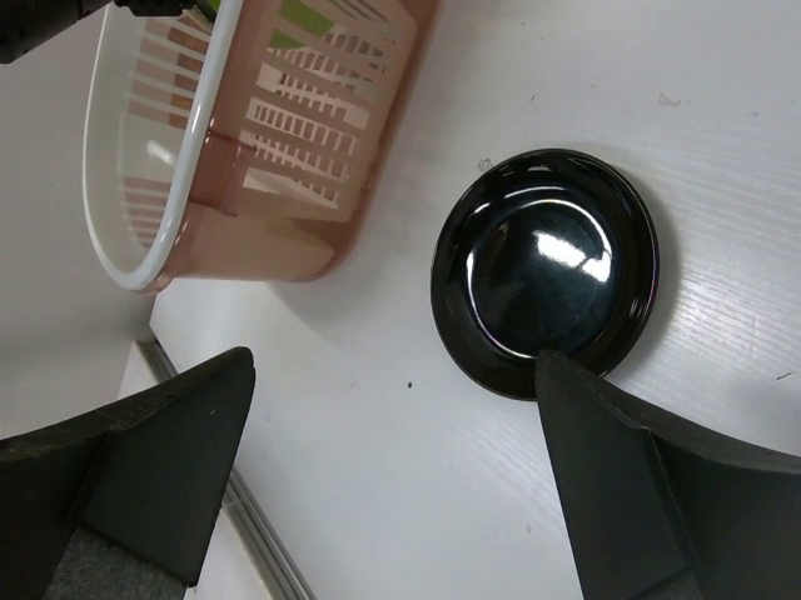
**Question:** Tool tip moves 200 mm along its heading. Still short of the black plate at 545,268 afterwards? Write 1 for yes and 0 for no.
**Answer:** 0

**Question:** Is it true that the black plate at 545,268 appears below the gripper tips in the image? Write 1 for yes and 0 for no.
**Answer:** 0

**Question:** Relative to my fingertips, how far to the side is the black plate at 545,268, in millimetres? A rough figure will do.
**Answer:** right by 85 mm

